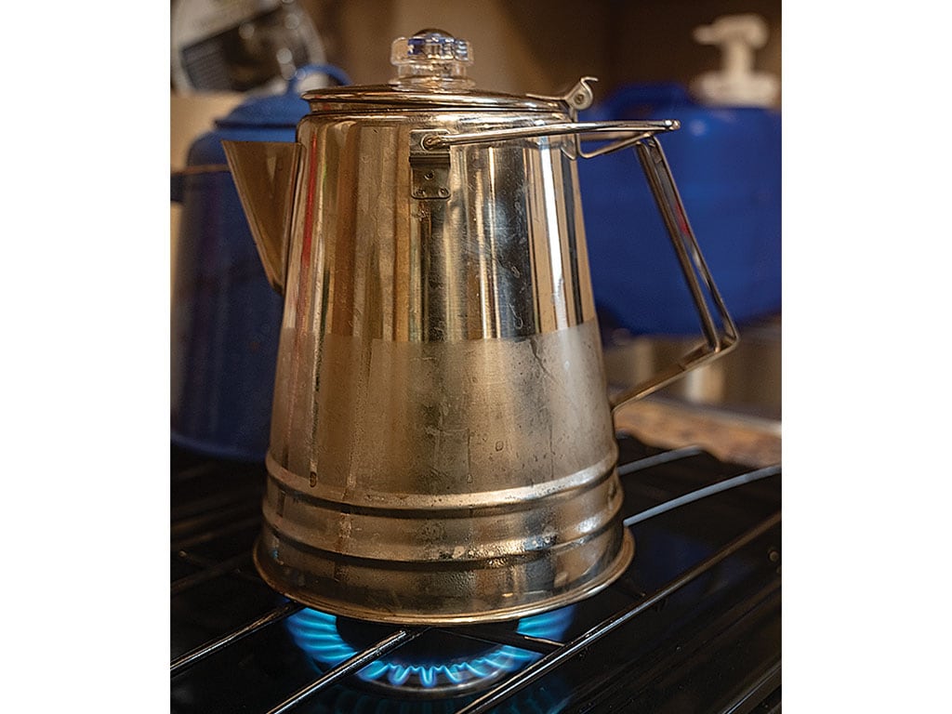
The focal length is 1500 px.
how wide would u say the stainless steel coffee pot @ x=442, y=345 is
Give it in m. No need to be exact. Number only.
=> 0.26
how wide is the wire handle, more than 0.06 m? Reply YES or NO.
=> YES
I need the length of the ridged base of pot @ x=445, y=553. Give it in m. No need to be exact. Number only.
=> 0.17
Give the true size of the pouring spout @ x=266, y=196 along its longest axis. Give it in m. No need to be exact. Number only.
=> 0.07
